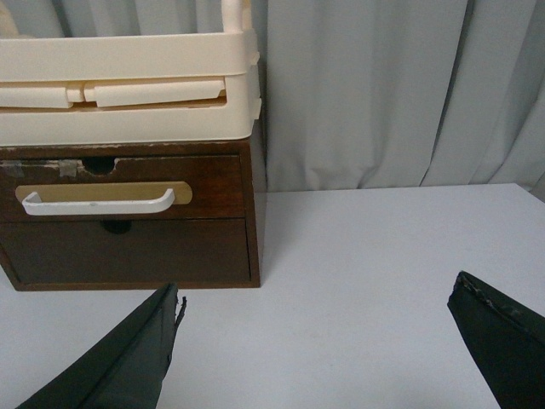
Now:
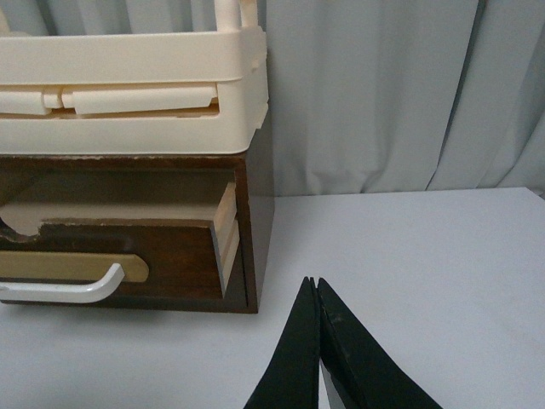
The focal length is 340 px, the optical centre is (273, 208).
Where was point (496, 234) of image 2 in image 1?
[485, 226]
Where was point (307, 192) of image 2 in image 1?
[306, 187]
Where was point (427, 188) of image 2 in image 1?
[421, 184]
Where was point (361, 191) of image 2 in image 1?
[358, 186]
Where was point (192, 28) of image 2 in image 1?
[197, 31]
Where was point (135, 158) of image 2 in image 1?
[151, 145]
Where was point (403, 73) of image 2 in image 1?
[396, 74]
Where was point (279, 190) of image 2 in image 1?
[279, 185]
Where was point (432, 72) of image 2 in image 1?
[423, 72]
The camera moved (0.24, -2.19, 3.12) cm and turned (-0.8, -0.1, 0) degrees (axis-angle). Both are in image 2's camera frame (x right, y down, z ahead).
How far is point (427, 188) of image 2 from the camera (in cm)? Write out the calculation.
Match in image 1: (421, 184)
Lens distortion: small
With the camera's turn undone = (421, 184) rotated by (0.8, 0.1, 0) degrees = (422, 179)
Shift in y = 179 − 188 = -9 px, too small to triangulate
Depth ≈ 69.4 cm
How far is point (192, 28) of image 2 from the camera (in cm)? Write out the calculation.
Match in image 1: (197, 31)
Lens distortion: small
With the camera's turn undone = (197, 31) rotated by (0.8, 0.1, 0) degrees = (197, 25)
Shift in x = 197 − 192 = 5 px, too small to triangulate
Depth ≈ 53.1 cm
